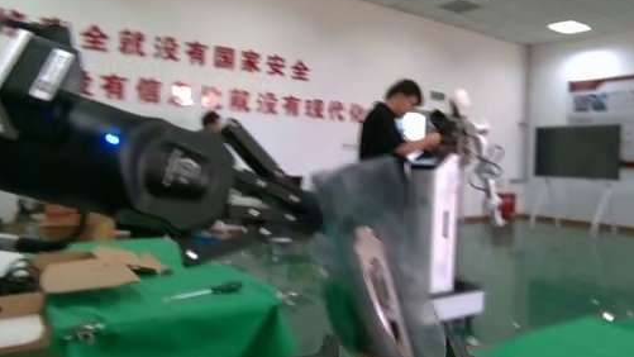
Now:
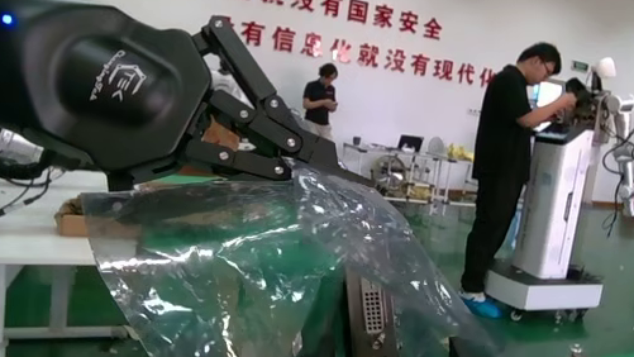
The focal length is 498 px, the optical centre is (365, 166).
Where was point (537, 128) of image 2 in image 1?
[409, 156]
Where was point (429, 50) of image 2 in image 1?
[299, 90]
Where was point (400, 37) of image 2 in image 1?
[269, 80]
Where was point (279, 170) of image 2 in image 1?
[291, 219]
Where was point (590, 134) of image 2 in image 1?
[455, 158]
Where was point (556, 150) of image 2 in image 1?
[429, 174]
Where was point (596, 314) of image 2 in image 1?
[481, 318]
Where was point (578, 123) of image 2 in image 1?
[444, 149]
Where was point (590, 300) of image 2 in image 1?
[475, 306]
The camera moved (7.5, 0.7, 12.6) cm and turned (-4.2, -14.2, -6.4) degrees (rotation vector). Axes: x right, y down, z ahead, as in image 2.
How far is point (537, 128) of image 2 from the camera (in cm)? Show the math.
In image 1: (409, 156)
Lens distortion: small
Corrected for the turn = (409, 156) rotated by (4.2, 14.2, 6.4) degrees = (542, 130)
Shift in x = 542 - 537 = 5 px, too small to triangulate
Depth by eye: about 299.6 cm
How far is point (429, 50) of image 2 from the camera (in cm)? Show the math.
In image 1: (299, 90)
Lens distortion: small
Corrected for the turn = (299, 90) rotated by (4.2, 14.2, 6.4) degrees = (434, 52)
Shift in x = 434 - 429 = 5 px, too small to triangulate
Depth by eye: about 676.0 cm
